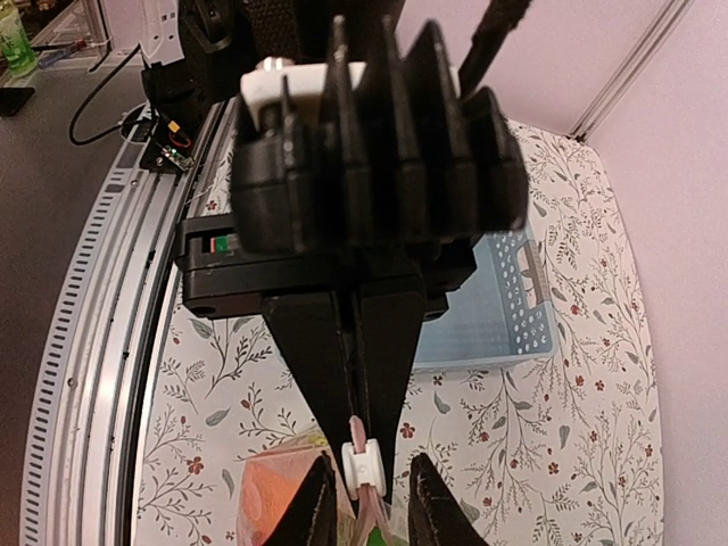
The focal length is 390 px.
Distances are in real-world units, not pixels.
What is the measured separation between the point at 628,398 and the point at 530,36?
2.055 feet

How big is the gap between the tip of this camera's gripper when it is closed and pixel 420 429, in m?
0.332

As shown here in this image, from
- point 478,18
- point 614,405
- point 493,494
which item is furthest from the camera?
point 478,18

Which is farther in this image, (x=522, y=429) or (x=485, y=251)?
(x=485, y=251)

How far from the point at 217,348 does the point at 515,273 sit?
36.3 centimetres

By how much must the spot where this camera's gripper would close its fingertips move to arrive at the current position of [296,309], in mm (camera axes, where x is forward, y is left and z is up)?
(10, 20, 42)

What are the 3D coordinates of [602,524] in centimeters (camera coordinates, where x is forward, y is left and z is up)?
(37.0, -31.3, -33.7)

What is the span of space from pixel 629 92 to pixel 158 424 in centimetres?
94.1

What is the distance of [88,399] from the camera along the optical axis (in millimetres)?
332

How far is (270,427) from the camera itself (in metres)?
0.369

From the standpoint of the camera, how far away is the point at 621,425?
43.9 cm

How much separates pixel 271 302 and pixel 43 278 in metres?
0.469

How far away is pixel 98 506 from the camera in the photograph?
0.933 feet

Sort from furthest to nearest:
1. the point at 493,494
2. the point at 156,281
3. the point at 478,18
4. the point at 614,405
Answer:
the point at 478,18
the point at 614,405
the point at 156,281
the point at 493,494

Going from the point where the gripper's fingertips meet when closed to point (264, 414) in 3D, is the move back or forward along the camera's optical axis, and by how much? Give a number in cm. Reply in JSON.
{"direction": "forward", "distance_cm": 28.0}

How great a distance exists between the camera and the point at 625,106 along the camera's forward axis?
2.010 ft

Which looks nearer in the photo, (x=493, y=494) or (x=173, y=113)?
(x=493, y=494)

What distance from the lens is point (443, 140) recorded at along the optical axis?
0.037 m

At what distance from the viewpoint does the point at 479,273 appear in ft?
1.634

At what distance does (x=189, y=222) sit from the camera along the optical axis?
108mm

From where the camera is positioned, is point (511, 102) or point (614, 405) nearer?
point (614, 405)

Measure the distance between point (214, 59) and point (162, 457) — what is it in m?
0.366

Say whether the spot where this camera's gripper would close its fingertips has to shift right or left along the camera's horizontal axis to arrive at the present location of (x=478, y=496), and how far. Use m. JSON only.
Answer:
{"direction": "right", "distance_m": 0.125}

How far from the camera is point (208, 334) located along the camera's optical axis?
39.8 centimetres

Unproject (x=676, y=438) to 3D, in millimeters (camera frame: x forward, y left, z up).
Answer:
(423, -478, -259)

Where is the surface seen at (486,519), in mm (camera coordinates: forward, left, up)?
(360, -136, -280)

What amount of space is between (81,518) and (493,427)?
1.560 feet
